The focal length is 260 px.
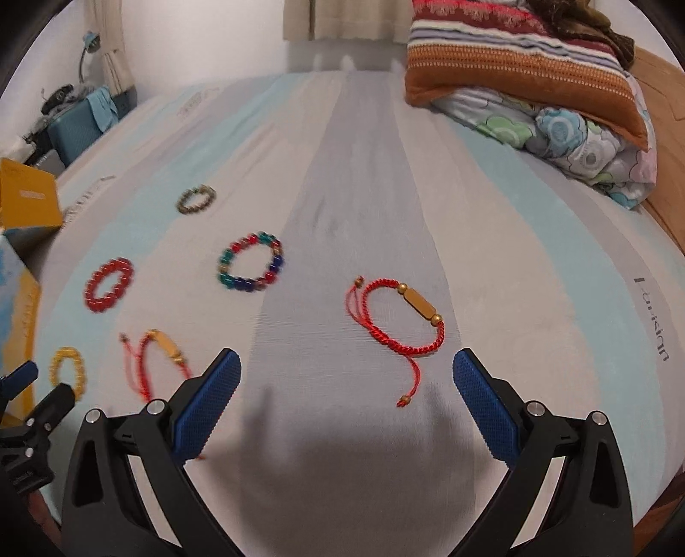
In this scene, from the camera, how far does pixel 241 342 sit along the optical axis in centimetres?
17.4

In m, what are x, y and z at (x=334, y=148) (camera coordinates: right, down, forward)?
(-0.025, -0.213, 0.391)

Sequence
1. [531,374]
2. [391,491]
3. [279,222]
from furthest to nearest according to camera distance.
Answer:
[279,222] → [531,374] → [391,491]

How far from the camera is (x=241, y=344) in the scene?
6.81 inches

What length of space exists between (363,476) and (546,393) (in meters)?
0.150

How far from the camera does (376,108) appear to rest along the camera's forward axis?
0.557 meters

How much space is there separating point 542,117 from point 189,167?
0.751 m

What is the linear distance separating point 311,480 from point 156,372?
0.134 m

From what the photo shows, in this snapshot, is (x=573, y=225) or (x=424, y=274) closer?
(x=424, y=274)

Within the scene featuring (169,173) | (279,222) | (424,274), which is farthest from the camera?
(169,173)

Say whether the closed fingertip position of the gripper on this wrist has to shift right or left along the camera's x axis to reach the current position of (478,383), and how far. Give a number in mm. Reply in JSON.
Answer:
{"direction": "right", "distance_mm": 48}

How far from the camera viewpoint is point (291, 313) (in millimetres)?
191

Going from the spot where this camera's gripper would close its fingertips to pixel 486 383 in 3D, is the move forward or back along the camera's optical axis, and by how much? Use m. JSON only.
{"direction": "back", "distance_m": 0.047}

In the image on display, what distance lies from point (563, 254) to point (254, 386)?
35.6cm

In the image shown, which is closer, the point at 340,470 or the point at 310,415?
the point at 340,470

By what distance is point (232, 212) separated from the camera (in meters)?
0.272

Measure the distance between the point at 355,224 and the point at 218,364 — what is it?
7.80 inches

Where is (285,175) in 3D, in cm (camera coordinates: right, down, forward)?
(-8.6, -13.8, 32.8)

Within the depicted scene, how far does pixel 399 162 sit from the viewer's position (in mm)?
364

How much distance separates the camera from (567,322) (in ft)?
0.620

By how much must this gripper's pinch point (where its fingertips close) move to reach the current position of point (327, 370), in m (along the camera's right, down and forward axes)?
(-0.016, 0.023, 0.036)

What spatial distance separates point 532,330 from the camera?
18.5 centimetres

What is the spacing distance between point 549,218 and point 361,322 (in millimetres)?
329

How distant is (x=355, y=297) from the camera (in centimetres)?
20.2

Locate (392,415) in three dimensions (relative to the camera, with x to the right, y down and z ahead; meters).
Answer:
(0.027, 0.085, 0.148)

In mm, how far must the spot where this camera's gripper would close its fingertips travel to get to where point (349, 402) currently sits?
47

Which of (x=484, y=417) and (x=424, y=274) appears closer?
(x=484, y=417)
